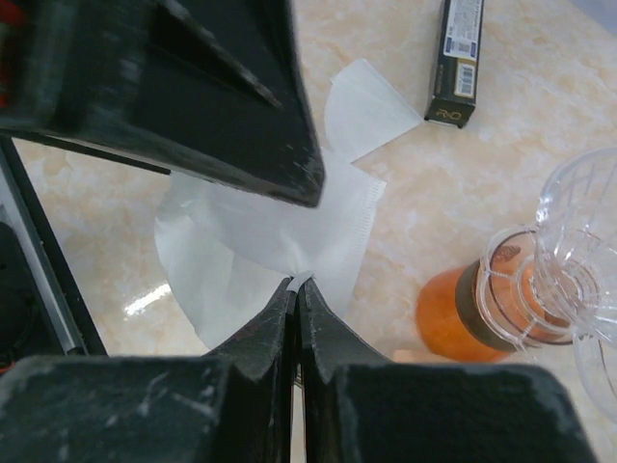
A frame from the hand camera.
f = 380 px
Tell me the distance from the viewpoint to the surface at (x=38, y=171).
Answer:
about 0.395 m
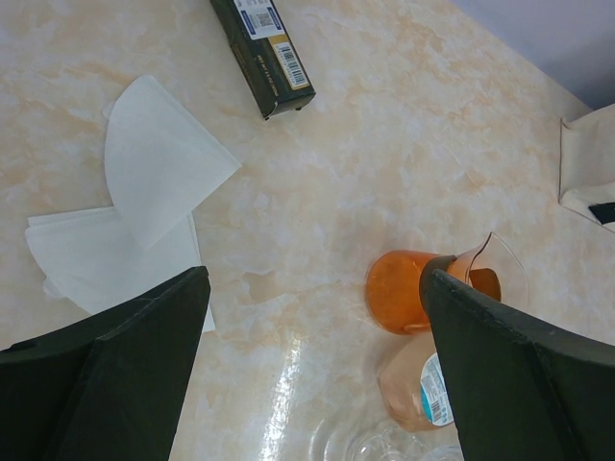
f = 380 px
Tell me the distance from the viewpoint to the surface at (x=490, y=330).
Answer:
about 0.092 m
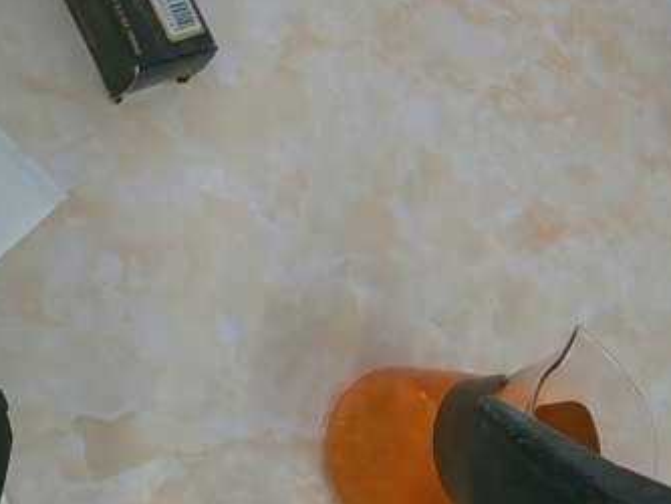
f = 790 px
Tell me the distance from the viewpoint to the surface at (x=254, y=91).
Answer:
about 0.429 m
